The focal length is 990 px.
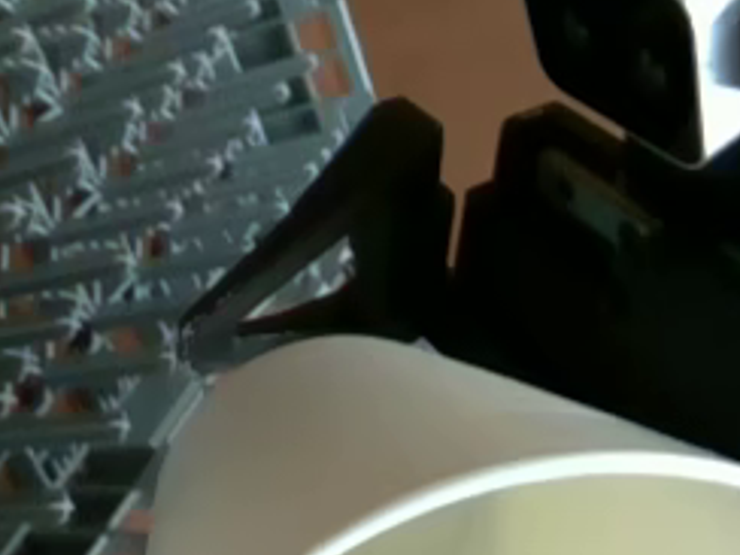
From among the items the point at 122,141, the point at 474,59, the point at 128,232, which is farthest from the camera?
the point at 474,59

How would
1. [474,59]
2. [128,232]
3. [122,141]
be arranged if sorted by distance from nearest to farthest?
[128,232]
[122,141]
[474,59]

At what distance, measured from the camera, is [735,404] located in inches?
7.66

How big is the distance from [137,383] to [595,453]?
1.452ft

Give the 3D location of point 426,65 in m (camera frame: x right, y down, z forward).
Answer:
(0.041, -0.178, 0.893)

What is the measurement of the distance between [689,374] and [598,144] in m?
0.057

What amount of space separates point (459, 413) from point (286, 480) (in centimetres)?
1.7

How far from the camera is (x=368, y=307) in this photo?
252 millimetres

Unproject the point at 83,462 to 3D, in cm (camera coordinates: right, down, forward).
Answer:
(-14.1, 9.1, 46.8)

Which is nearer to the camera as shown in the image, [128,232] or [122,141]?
[128,232]

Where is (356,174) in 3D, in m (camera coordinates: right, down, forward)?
(-0.004, -0.023, 0.234)

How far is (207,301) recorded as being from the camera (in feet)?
0.733

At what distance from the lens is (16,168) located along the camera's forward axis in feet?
1.461

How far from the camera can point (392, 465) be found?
81mm

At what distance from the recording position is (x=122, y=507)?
439 mm

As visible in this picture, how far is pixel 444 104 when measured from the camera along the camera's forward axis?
2.968ft

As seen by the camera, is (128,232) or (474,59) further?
(474,59)

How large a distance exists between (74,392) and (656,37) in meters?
0.387

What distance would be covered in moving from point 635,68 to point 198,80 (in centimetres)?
48.0

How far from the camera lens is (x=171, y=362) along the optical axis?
1.491 feet

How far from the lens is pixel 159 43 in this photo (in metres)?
0.581

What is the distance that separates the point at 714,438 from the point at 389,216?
0.084m
